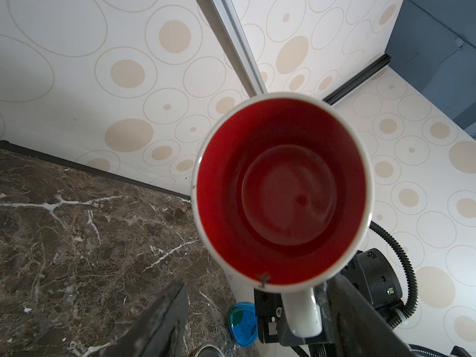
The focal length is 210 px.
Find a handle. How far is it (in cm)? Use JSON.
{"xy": [301, 309], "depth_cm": 10.3}
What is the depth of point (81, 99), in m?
0.40
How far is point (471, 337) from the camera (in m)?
0.59
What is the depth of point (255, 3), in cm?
42.2
